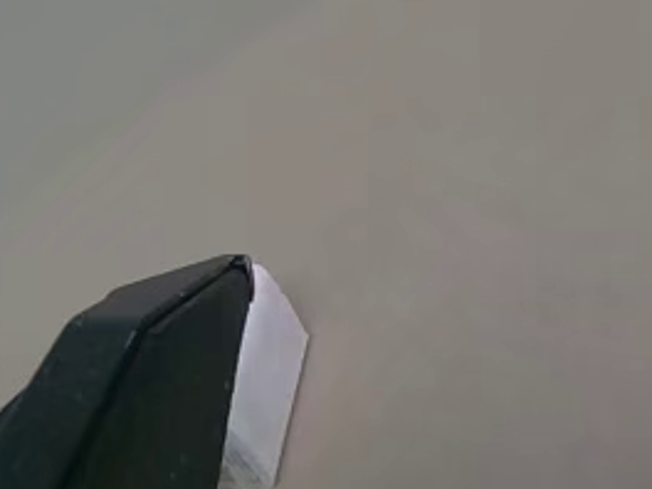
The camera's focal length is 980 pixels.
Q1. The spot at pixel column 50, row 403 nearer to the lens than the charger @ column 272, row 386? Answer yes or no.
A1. yes

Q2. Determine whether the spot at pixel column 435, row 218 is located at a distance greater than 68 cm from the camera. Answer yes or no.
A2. no

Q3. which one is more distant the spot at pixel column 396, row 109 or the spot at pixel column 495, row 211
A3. the spot at pixel column 396, row 109

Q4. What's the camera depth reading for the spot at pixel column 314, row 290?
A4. 29 cm

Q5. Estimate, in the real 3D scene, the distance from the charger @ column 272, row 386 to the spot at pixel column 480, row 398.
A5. 5 cm

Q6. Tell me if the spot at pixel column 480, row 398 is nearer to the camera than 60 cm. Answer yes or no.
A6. yes

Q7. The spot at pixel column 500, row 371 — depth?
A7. 25 cm

